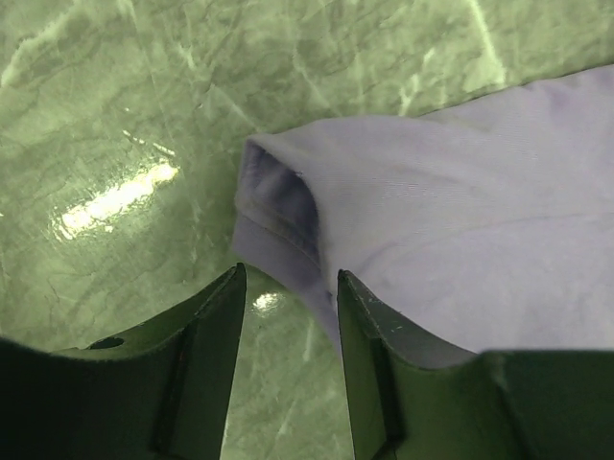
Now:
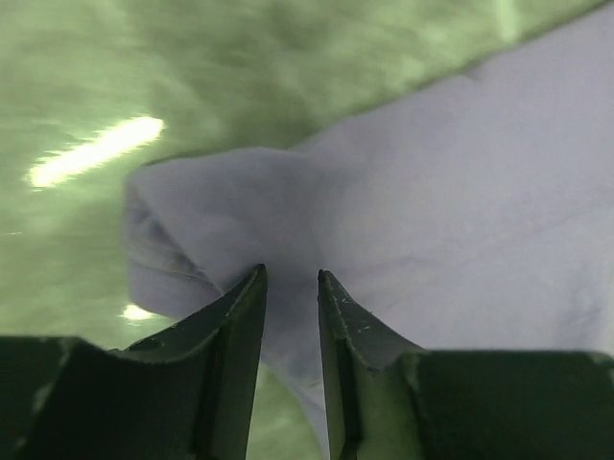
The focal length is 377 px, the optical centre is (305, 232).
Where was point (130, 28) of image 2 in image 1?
[195, 68]
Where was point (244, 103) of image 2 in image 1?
[280, 118]
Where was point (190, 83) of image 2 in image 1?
[239, 106]
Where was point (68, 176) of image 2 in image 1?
[149, 183]
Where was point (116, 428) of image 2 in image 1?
on the gripper
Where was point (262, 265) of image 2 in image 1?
moved
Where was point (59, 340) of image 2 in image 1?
on the gripper
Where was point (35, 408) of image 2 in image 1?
on the gripper
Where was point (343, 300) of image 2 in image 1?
on the gripper
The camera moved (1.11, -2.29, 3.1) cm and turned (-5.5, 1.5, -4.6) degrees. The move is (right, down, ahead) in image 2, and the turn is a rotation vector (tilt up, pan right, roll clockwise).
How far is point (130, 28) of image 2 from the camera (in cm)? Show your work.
Match in image 1: (195, 68)
Lens distortion: small
Without the rotation = (195, 68) rotated by (5.5, -1.5, 4.6) degrees = (194, 12)
Disparity in x = 194 - 130 = 64 px
Pixels from centre = 194 - 305 = -111 px
Depth = (focal length * move right - pixels from centre * move ahead) / disparity = (377 * 1.11 - (-111) * 3.1) / 64 = (418.47 - (-344.1)) / 64 = 762.57 / 64 = 11.9 cm
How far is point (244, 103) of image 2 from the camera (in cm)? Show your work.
Match in image 1: (280, 118)
Lens distortion: small
Without the rotation = (280, 118) rotated by (5.5, -1.5, 4.6) degrees = (280, 75)
Disparity in x = 280 - 244 = 36 px
Pixels from centre = 280 - 305 = -25 px
Depth = (focal length * move right - pixels from centre * move ahead) / disparity = (377 * 1.11 - (-25) * 3.1) / 36 = (418.47 - (-77.5)) / 36 = 495.97 / 36 = 13.8 cm
